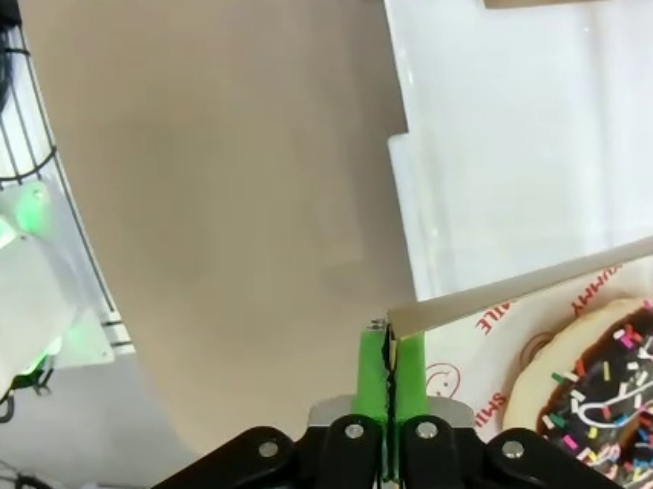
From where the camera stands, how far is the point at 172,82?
0.379 m

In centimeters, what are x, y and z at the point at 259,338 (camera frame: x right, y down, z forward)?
(-5.7, 7.9, 46.5)

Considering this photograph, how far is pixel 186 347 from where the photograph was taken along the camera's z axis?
1.548ft

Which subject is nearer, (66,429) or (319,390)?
(319,390)

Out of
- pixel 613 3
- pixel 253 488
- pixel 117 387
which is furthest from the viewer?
pixel 117 387

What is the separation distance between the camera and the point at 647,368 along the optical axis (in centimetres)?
15.0

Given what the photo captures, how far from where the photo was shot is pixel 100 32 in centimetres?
36.5

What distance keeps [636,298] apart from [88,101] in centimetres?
38.3

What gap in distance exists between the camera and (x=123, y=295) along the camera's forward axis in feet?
1.488

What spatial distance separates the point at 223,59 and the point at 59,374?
155.8cm

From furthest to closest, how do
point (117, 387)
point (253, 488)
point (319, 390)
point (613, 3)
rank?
point (117, 387) → point (319, 390) → point (613, 3) → point (253, 488)

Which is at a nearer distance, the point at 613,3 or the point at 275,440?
the point at 275,440

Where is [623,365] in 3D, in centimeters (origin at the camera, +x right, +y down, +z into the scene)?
(8.9, 3.8, 14.9)

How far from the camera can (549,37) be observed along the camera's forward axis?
1.141ft

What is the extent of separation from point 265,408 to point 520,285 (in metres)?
0.380

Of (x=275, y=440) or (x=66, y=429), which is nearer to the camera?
(x=275, y=440)

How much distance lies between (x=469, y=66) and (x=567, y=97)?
7.8cm

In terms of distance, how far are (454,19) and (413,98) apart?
0.205 feet

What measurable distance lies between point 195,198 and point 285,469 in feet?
1.116

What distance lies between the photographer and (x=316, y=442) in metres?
0.106

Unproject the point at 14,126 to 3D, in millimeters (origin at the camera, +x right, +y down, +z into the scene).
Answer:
(-352, -126, 545)

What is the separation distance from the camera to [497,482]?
92mm

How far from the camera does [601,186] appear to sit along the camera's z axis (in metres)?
0.391
